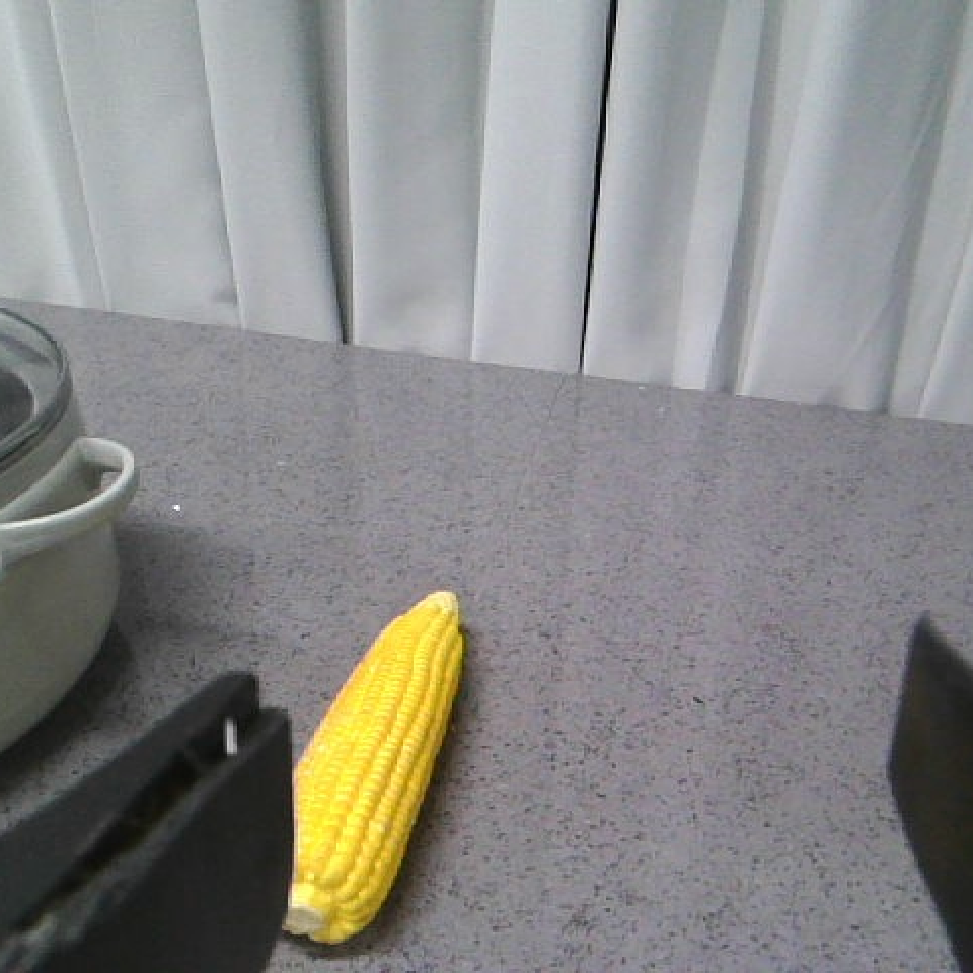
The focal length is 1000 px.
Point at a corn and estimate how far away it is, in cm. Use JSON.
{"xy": [382, 763], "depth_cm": 37.6}
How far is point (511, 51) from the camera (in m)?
0.685
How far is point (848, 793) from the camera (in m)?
0.439
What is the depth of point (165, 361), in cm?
76.4
